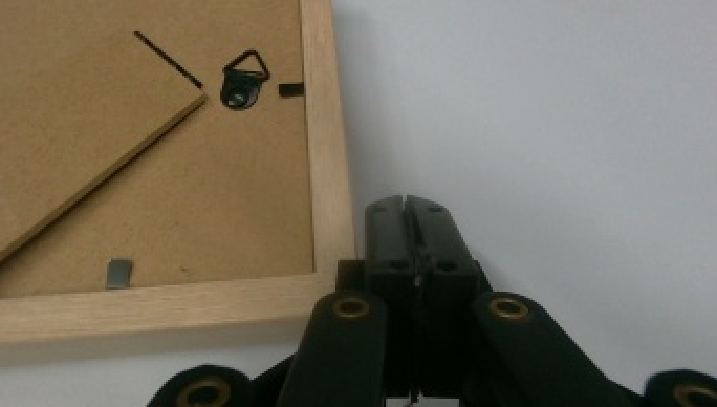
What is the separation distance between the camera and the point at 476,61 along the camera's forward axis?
163 mm

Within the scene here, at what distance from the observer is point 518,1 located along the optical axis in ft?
0.587

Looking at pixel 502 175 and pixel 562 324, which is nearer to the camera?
pixel 562 324

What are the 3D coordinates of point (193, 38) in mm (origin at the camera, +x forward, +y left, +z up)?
(131, 47, 47)

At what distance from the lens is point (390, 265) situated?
0.251 ft

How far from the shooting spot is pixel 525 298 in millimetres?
73

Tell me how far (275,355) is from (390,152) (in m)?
0.071

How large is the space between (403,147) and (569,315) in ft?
0.224

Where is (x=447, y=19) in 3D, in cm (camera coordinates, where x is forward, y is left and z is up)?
(17.3, -3.4, 6.9)

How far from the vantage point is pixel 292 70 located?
128mm

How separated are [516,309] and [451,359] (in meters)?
0.014

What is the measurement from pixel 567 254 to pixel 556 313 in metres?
0.018

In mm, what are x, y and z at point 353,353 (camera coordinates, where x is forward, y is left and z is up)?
(60, 1, -20)

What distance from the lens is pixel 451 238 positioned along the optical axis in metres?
0.082

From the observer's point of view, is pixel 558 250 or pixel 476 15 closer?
pixel 558 250

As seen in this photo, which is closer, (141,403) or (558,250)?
(141,403)

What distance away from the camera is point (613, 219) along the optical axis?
0.135 meters

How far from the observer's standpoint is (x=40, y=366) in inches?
4.40

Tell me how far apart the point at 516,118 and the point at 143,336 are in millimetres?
130

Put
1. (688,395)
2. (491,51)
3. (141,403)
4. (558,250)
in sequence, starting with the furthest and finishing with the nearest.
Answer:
(491,51) > (558,250) > (141,403) > (688,395)

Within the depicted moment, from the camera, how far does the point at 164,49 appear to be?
0.421 ft

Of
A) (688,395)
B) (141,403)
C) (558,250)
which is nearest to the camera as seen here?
(688,395)
